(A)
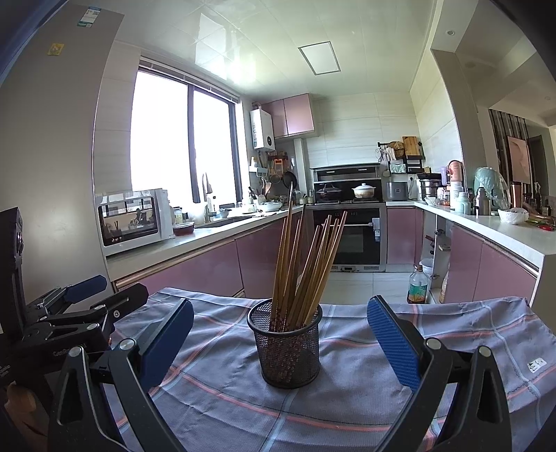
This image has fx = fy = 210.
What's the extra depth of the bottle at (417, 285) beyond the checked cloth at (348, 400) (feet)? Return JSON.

{"result_ft": 4.1}

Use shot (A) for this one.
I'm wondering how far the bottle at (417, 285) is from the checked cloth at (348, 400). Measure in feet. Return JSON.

{"result_ft": 5.4}

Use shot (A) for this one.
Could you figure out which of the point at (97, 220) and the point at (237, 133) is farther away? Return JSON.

{"result": "point at (237, 133)"}

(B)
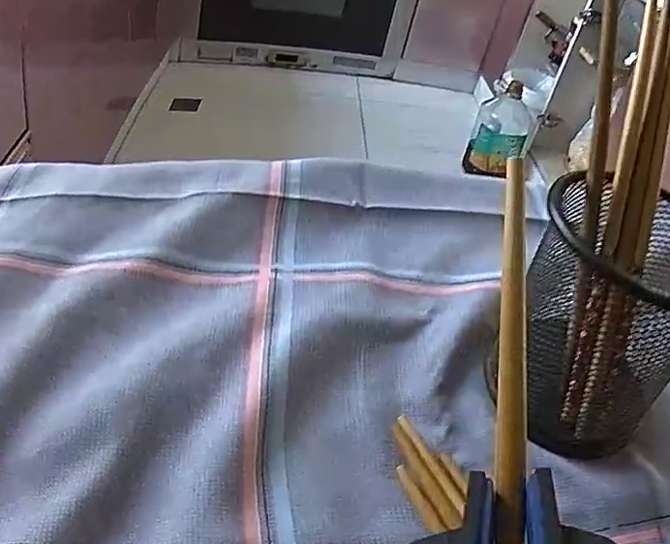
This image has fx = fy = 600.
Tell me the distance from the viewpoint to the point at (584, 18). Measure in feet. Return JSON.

{"result_ft": 5.1}

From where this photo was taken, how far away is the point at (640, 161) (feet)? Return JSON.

{"result_ft": 0.8}

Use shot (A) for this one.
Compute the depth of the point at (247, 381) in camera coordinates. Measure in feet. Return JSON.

{"result_ft": 0.8}

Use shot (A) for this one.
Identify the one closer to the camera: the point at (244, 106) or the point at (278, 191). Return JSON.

{"result": "point at (244, 106)"}

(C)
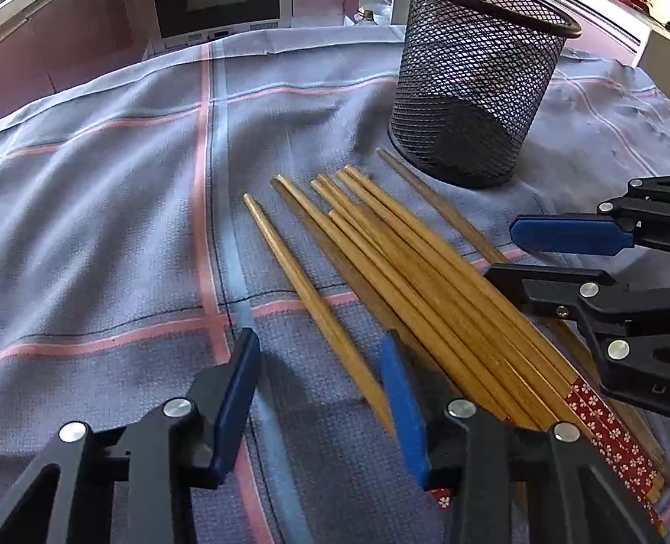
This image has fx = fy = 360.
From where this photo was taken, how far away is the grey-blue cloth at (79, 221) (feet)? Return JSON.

{"result_ft": 0.5}

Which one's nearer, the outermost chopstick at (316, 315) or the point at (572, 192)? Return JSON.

{"result": "outermost chopstick at (316, 315)"}

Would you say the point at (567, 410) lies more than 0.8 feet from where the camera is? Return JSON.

{"result": false}

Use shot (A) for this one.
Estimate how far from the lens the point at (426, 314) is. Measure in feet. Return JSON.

{"result_ft": 1.0}

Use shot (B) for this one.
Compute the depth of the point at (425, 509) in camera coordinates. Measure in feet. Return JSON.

{"result_ft": 0.7}

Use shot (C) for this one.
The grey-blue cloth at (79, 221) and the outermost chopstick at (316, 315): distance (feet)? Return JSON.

{"result_ft": 0.4}

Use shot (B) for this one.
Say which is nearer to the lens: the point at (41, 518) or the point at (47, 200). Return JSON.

{"result": "point at (41, 518)"}

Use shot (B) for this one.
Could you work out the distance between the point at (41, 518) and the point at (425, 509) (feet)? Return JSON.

{"result_ft": 0.5}

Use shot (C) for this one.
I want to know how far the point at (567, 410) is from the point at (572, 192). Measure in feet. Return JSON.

{"result_ft": 0.4}

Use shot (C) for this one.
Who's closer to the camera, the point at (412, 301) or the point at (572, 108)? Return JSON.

{"result": "point at (412, 301)"}

